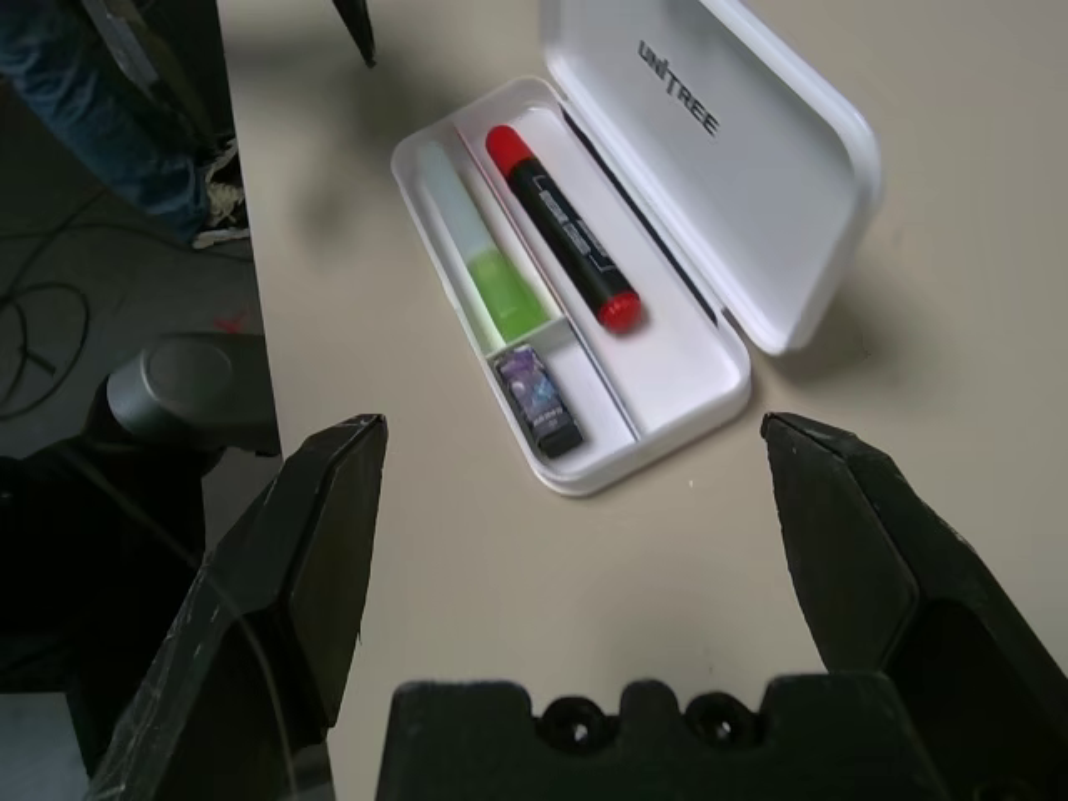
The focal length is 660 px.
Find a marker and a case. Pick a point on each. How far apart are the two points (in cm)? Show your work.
Marker: at (603, 284), depth ≈ 25.2 cm
Case: at (718, 166), depth ≈ 22.0 cm
Gap across the image ≈ 4.9 cm
Depth gap = 25.2 - 22.0 = 3.2 cm
Total distance = √(gap across the image² + depth gap²) = √(4.9² + 3.2²) = 5.9 cm
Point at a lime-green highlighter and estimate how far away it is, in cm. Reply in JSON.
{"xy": [518, 312], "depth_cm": 25.4}
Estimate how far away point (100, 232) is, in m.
1.618
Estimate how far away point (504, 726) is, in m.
0.059
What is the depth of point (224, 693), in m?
0.070
